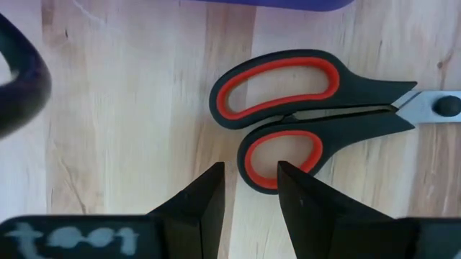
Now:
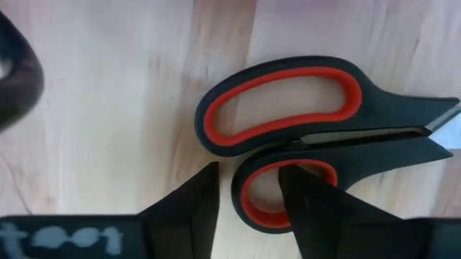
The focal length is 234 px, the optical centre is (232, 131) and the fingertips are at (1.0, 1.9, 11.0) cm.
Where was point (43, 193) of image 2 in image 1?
[93, 189]
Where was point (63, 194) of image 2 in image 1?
[109, 190]
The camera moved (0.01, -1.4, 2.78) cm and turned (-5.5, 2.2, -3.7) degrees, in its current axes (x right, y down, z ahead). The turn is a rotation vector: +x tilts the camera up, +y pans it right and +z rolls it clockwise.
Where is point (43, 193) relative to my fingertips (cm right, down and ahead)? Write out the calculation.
In image 1: (93, 189)
Lens distortion: small
With the camera's turn undone = (93, 189) rotated by (5.5, -2.2, 3.7) degrees = (80, 157)
Shift in x = 80 - 43 = 37 px
Pixels from centre = 80 - 232 = -152 px
Depth = (focal length · move right - pixels from centre · move ahead) / shift = (234 · 0.01 - (-152) · 2.78) / 37 = (2.34 - (-422.56)) / 37 = 424.9 / 37 = 11.5 cm
Right of the camera = (x - centre x) · depth / focal length = (43 - 232) · 11.5 / 234 = -9.3 cm
Down from the camera = (y - centre y) · depth / focal length = (193 - 131) · 11.5 / 234 = 3.0 cm
Offset = (right, down, depth) - fingertips = (-9.3, 3.0, 11.5) - (1.0, 1.9, 11.0) = (-10.3, 1.1, 0.5) cm
Between the fingers? no
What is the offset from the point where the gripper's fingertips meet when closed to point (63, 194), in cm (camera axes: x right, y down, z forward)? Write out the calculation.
In image 1: (109, 190)
Lens distortion: small
With the camera's turn undone = (109, 190) rotated by (5.5, -2.2, 3.7) degrees = (97, 159)
Shift in y = 159 - 194 = -35 px
Pixels from centre = 159 - 131 = 28 px
Depth = (focal length · move down - pixels from centre · move ahead) / shift = (234 · (-1.4) - 28 · 2.78) / (-35) = (-327.6 - 77.84) / (-35) = -405.44 / (-35) = 11.6 cm
Right of the camera = (x - centre x) · depth / focal length = (63 - 232) · 11.6 / 234 = -8.4 cm
Down from the camera = (y - centre y) · depth / focal length = (194 - 131) · 11.6 / 234 = 3.1 cm
Offset = (right, down, depth) - fingertips = (-8.4, 3.1, 11.6) - (1.0, 1.9, 11.0) = (-9.4, 1.2, 0.6) cm
Between the fingers? no
